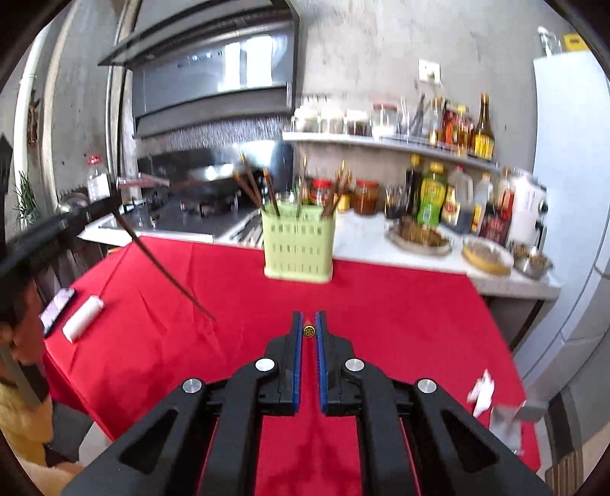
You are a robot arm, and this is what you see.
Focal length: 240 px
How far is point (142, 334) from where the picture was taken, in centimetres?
31.3 cm.
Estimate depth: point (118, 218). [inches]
6.2 in.
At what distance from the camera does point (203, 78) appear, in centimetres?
70.3 cm.
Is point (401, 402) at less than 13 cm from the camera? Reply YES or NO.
YES.
